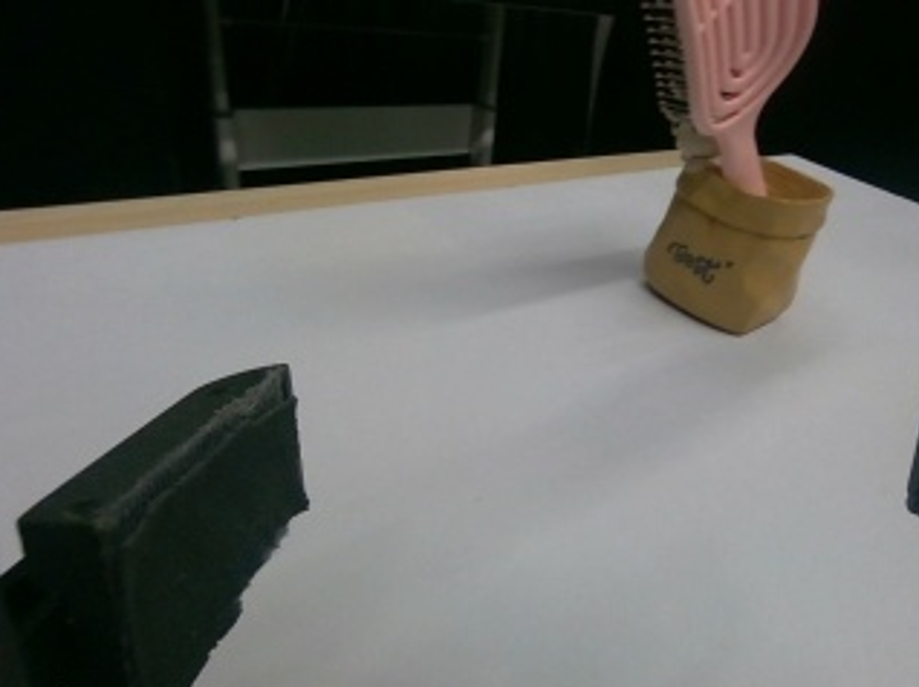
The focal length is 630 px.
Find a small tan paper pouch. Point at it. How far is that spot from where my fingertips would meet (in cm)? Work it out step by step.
Where the fingertips would meet: at (602, 388), depth ≈ 11.4 cm
Small tan paper pouch: at (729, 246), depth ≈ 31.5 cm
Ahead = object depth - fingertip depth = 31.5 - 11.4 = 20.1 cm
Right of the fingertips ≈ 8.1 cm
Down from the fingertips ≈ -5.8 cm
Straight-line distance = √(ahead² + right² + down²) = √(20.1² + 8.1² + (-5.8)²) = 22.4 cm
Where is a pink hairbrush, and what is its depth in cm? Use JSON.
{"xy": [729, 44], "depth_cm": 25.2}
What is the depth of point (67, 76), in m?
1.11
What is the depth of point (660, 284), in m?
0.35
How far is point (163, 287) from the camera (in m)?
0.29
